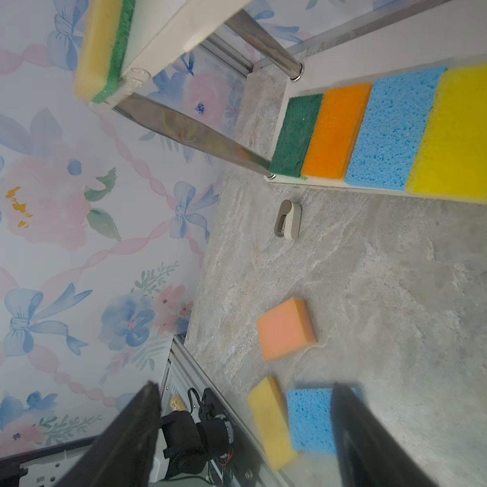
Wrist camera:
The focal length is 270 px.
If the yellow sponge at (266,399) is struck on the side facing away from the blue sponge at (399,108), which way does it get knocked from the camera's view, left or right?
A) left B) right
B
Tallying items from right to left across the image, does the blue sponge at (399,108) get tallied before the yellow sponge at (266,399)?
A) yes B) no
A
If the camera's far clipping plane were pulled steadily inward, which of the blue sponge at (399,108) or the yellow sponge at (266,399) would get clipped first?
A) the yellow sponge B) the blue sponge
A
